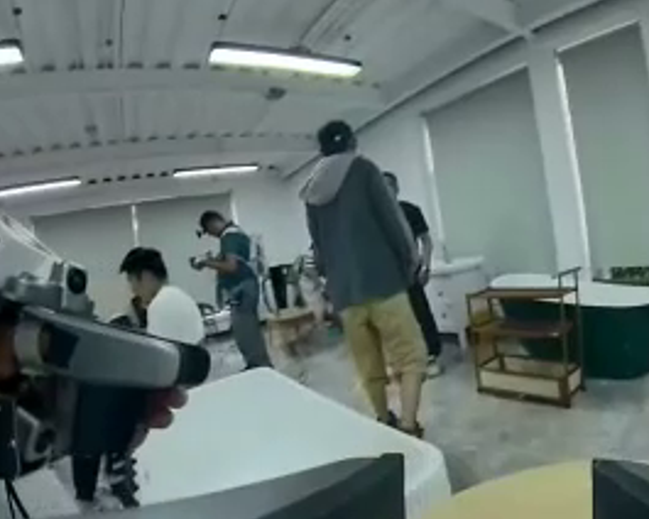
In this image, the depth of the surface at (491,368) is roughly 7.4 feet.
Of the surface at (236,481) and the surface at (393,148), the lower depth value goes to the surface at (236,481).
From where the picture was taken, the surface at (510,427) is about 5.5 feet away.
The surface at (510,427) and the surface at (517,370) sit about 1.8 feet from each other.
